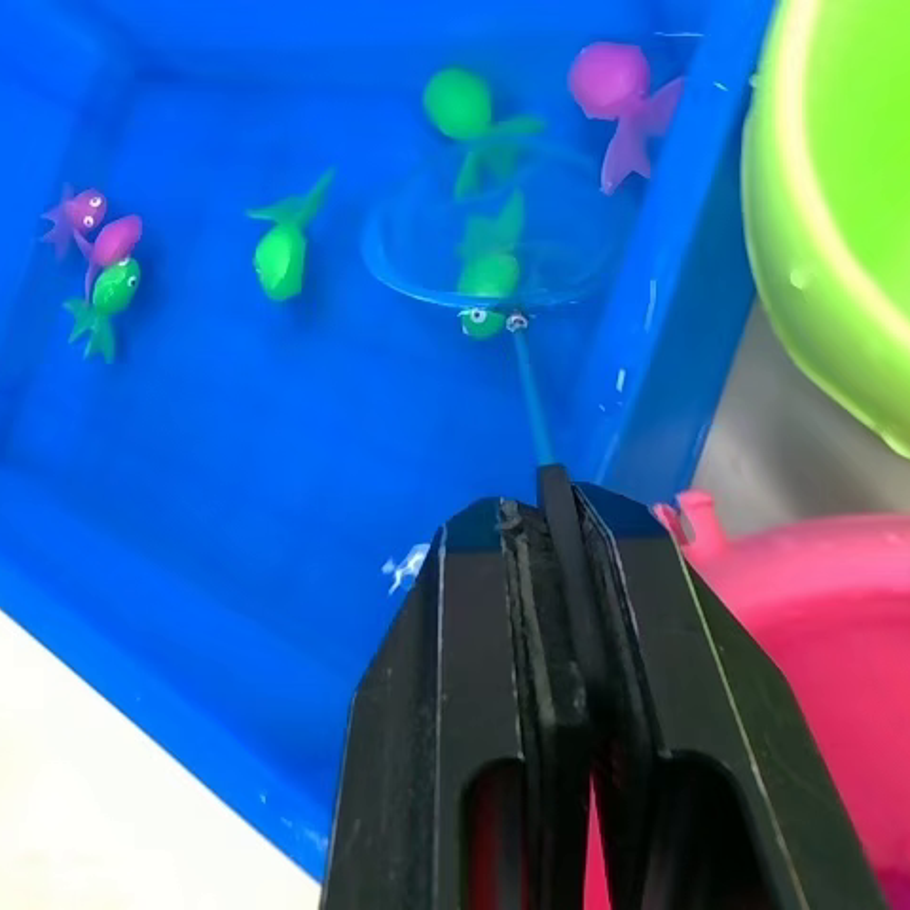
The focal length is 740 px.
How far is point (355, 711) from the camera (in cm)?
6.2
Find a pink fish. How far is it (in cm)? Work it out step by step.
Pixel: (78, 213)
Edges: (53, 243), (93, 190)
Apparent size = sqrt((93 - 53)**2 + (243 - 190)**2) = 66 px
Actual size ~ 2.7 cm
Distance from the camera = focal length * actual size / apparent size = 740 * 2.7 / 66 = 30.3 cm
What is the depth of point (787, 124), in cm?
9.7
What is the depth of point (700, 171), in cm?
11.9
